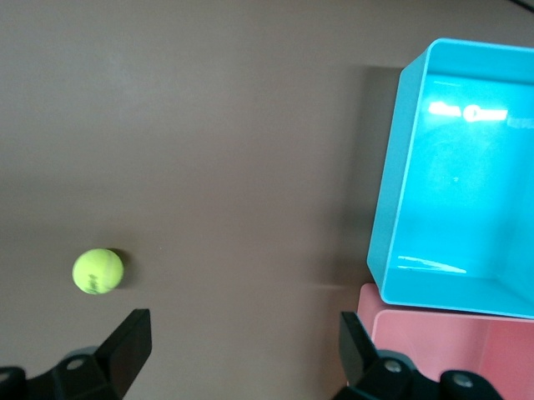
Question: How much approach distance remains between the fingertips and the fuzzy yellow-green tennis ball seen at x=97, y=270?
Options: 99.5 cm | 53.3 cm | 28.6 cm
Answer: 28.6 cm

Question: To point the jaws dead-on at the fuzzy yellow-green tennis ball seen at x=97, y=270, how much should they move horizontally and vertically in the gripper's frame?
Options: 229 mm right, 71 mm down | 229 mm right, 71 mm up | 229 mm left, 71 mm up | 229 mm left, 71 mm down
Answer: 229 mm left, 71 mm down

